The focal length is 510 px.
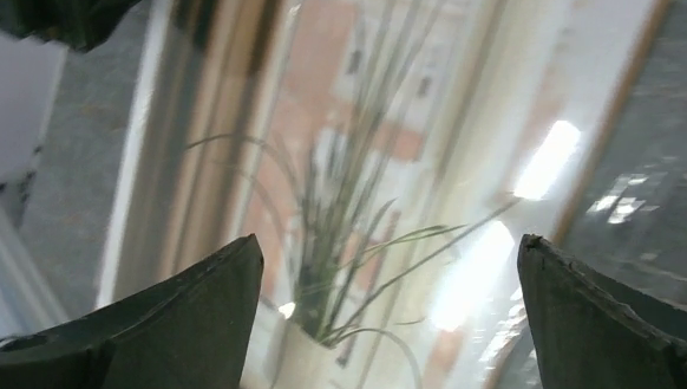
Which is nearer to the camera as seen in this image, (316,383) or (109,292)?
(316,383)

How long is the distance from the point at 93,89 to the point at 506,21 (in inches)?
13.32

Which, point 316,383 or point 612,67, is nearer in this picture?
point 612,67

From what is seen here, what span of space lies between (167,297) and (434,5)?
0.179 metres

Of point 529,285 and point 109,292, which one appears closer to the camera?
point 529,285

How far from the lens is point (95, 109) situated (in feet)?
1.373

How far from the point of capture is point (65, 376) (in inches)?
2.56

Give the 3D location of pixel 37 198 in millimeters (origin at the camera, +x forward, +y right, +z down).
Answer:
(493, -278, 3)

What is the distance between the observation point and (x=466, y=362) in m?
0.224

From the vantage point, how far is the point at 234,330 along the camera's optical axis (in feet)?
0.416

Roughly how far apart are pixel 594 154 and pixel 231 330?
0.145 m

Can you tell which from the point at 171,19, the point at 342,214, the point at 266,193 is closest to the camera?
the point at 342,214

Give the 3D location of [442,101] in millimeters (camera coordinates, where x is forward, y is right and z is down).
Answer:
(226, 45, -42)

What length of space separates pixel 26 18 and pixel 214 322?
0.830 ft

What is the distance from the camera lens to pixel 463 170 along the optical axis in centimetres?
22.1

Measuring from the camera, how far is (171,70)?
1.153 ft

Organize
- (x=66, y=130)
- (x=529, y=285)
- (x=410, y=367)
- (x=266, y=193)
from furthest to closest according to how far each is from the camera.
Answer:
(x=66, y=130) → (x=266, y=193) → (x=410, y=367) → (x=529, y=285)

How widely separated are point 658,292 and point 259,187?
0.691 ft

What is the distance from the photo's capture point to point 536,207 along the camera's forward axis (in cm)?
20.1

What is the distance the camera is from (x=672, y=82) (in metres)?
0.170

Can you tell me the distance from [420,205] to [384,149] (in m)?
0.033

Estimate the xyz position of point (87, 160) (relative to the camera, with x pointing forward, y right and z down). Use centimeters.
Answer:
(42.9, -20.3, -2.8)

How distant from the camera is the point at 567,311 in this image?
0.104 m
